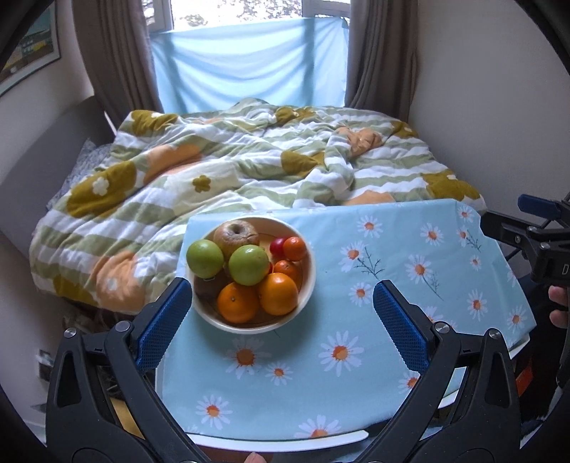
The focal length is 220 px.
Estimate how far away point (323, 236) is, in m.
0.39
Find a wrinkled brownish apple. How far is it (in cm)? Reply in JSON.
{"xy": [232, 235], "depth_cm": 31.3}
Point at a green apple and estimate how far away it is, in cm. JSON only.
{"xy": [248, 264], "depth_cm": 26.4}
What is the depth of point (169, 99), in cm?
123.9
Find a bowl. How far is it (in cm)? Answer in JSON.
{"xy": [270, 229], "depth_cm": 38.0}
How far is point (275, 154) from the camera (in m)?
0.79
